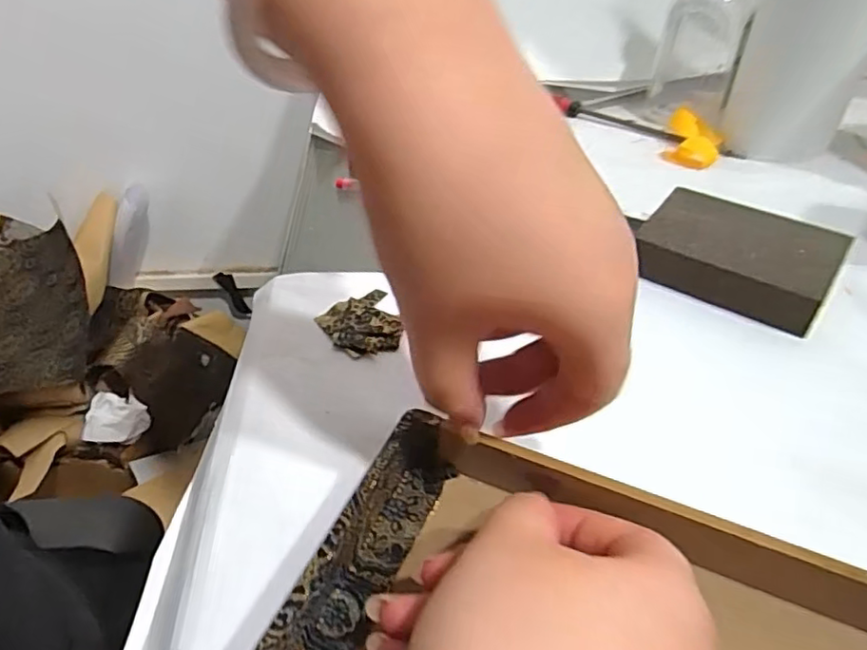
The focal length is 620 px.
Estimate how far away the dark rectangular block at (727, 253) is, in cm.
35.7
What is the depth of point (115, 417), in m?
0.727
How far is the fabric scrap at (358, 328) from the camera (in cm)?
34.5
